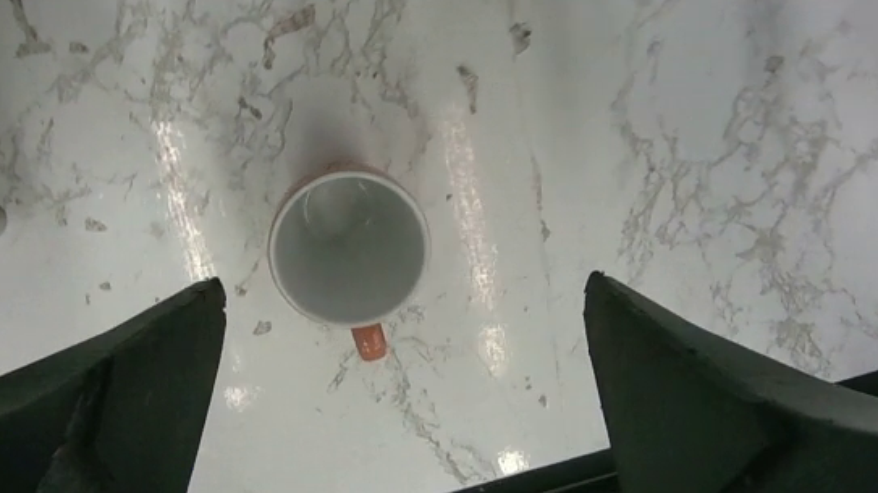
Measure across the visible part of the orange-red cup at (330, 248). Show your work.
Actual size ≈ 6.6 cm
Endpoints: (269, 248), (427, 248)
Size in pixels = 427 - 269 = 158 px
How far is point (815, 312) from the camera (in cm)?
42.3
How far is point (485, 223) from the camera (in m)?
0.368
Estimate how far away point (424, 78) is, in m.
0.343
